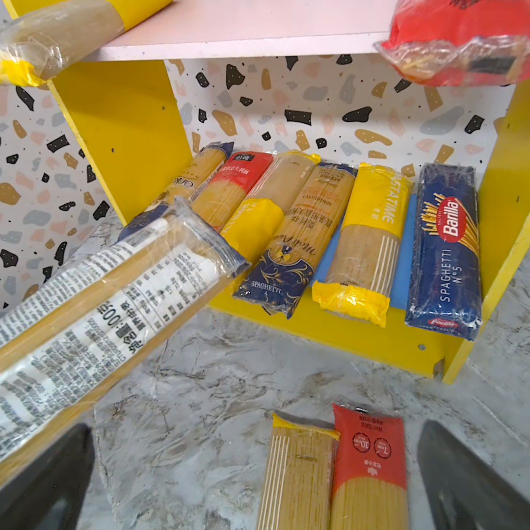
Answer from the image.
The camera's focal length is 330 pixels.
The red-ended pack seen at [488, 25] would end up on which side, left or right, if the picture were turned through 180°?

Left.

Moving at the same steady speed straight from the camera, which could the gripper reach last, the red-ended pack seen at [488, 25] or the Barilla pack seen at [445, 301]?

The Barilla pack.

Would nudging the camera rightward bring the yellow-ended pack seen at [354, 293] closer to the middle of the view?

Yes.

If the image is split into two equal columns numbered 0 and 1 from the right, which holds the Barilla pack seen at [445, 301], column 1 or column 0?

Column 0.

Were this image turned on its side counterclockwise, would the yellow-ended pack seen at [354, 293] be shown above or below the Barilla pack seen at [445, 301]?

Below.

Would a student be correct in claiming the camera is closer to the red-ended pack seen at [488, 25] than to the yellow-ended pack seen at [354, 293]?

Yes.

